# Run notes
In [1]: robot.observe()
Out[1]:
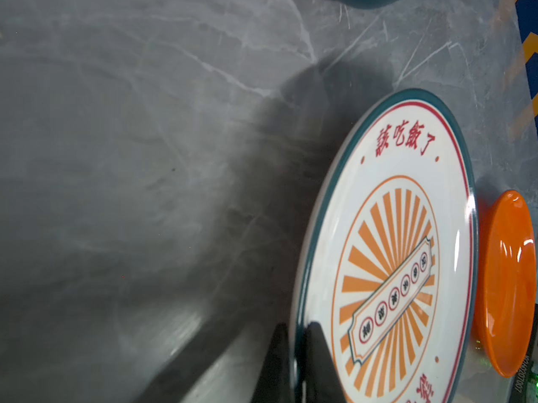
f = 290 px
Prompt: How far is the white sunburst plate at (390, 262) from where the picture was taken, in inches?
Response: approximately 5.8 inches

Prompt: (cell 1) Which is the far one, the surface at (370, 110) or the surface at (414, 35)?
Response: the surface at (414, 35)

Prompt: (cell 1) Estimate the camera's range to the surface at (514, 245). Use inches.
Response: approximately 10.3 inches

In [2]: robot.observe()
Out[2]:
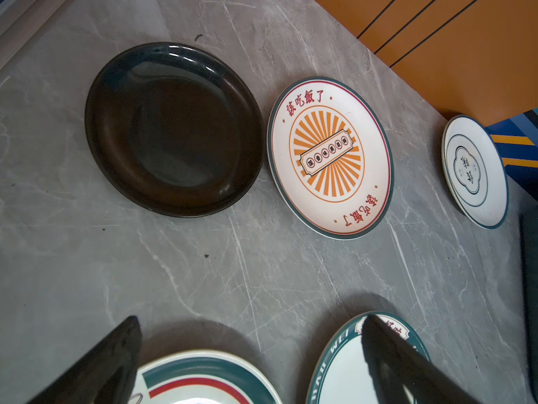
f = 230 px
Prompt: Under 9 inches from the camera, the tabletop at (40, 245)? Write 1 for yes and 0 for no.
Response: 1

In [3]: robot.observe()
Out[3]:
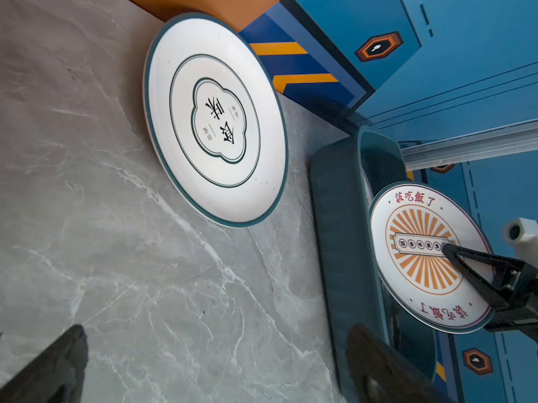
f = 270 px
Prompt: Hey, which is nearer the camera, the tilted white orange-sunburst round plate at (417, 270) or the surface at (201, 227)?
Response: the surface at (201, 227)

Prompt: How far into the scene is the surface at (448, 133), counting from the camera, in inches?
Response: approximately 24.9 inches

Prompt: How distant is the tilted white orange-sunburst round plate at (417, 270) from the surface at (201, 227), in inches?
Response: approximately 12.0 inches

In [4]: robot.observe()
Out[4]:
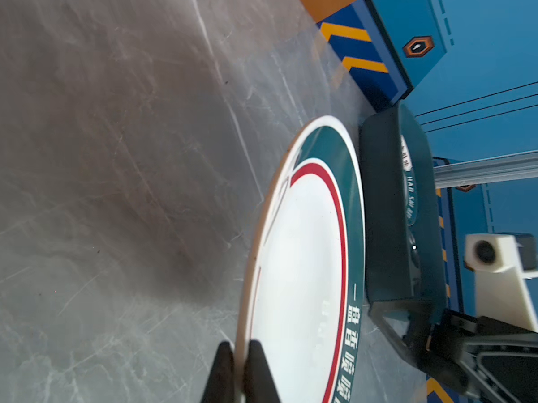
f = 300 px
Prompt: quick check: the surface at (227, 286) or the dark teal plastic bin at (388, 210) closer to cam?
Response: the surface at (227, 286)

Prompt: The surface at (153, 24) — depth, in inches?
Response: approximately 9.0 inches

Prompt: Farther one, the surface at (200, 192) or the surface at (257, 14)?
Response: the surface at (257, 14)

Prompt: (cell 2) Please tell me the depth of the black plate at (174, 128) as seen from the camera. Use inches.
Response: approximately 7.8 inches

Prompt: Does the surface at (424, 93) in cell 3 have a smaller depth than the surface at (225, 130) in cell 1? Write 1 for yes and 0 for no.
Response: 0

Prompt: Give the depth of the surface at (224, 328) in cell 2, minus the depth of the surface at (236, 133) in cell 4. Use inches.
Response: -3.8 inches

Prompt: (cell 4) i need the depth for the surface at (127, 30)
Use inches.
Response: approximately 8.2 inches

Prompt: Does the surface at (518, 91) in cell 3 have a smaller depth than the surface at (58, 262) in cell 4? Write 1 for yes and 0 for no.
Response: 0

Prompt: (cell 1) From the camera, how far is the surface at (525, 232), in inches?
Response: approximately 10.4 inches

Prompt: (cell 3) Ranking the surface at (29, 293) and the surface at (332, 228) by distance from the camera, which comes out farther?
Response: the surface at (332, 228)

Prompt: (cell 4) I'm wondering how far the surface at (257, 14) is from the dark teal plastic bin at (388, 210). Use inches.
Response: approximately 12.9 inches

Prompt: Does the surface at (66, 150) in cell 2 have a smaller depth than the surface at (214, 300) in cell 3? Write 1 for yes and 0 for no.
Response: 1

